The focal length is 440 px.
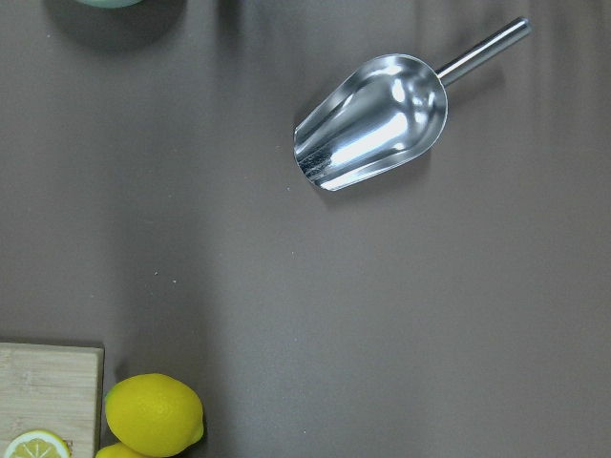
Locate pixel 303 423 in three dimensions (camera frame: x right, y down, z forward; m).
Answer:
(-0.004, 0.194, 0.436)

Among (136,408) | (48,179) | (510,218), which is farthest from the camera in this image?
(510,218)

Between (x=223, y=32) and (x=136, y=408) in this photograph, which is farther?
(x=223, y=32)

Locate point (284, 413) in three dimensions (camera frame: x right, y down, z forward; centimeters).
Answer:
(-2.2, 18.4, 43.5)

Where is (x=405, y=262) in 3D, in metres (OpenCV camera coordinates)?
(0.098, 0.035, 0.439)

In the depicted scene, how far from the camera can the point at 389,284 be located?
0.439 meters

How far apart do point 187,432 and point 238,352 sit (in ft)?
0.271

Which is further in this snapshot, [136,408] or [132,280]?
[132,280]

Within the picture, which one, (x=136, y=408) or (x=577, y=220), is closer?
(x=136, y=408)

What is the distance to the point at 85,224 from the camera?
0.421 meters

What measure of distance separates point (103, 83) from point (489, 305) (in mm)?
435

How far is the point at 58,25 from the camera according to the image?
41.5 centimetres

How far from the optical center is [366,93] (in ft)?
1.338

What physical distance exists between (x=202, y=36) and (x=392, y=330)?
0.341 metres

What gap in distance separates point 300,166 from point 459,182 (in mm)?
161

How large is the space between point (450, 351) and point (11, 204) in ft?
1.471

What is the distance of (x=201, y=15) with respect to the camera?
42.3cm

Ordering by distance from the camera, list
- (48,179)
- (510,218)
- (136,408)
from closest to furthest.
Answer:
(136,408) → (48,179) → (510,218)

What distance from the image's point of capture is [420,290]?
1.447 ft

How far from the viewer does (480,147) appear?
0.442 m

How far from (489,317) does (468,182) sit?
0.138 metres

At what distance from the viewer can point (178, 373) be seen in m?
0.428

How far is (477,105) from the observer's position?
0.441m
